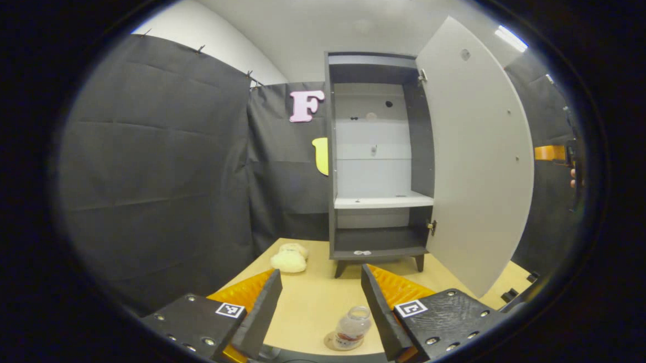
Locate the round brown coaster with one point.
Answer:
[329,342]

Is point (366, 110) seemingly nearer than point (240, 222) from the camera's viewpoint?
Yes

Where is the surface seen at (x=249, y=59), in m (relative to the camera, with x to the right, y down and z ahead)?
(-0.942, -1.804, 1.620)

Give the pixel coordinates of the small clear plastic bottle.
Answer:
[352,327]

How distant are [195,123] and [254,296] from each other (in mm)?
1094

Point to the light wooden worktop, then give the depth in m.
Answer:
[316,290], 0.501 m

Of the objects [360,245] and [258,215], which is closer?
[360,245]

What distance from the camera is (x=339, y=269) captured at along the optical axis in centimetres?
58.9

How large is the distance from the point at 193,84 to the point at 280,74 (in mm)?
2373

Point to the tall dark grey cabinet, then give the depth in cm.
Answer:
(374, 158), 79.3 cm

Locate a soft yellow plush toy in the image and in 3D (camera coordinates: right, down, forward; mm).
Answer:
(288,259), at (-128, 344, 616)

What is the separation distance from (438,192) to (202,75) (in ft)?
4.82

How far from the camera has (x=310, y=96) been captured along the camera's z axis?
4.312ft

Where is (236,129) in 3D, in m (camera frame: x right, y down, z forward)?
(-0.640, -0.440, 1.156)

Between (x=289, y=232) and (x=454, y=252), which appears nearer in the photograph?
(x=454, y=252)

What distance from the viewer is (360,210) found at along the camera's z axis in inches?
31.34

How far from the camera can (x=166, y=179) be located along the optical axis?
61.6cm

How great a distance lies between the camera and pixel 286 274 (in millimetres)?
608

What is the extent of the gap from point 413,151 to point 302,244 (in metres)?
0.79

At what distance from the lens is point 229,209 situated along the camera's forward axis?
3.359 ft

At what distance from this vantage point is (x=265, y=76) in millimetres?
2065

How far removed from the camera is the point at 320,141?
1.27 m
